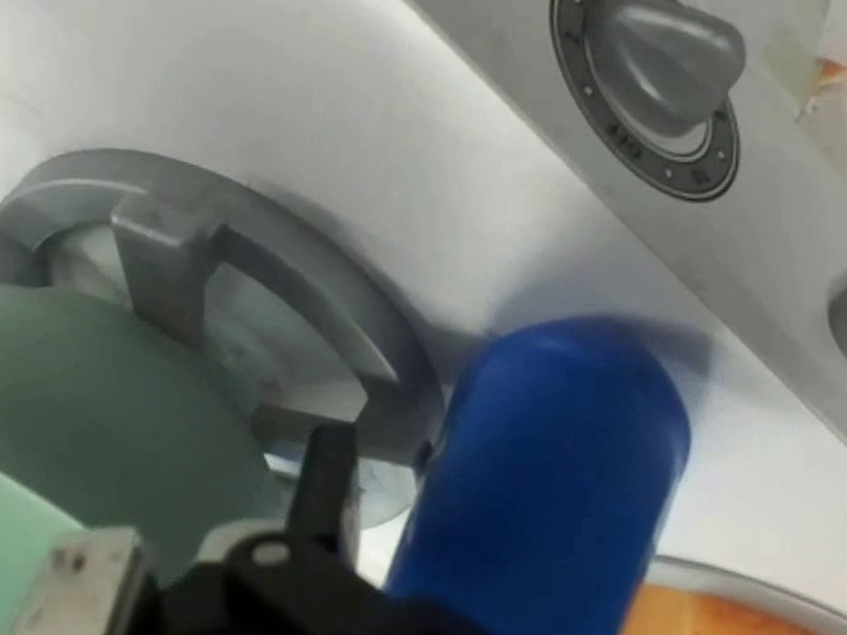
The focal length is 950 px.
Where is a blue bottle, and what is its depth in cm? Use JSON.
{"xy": [556, 470], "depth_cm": 16.2}
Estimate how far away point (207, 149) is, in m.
0.199
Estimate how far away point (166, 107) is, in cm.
19.5
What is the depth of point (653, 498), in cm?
17.1
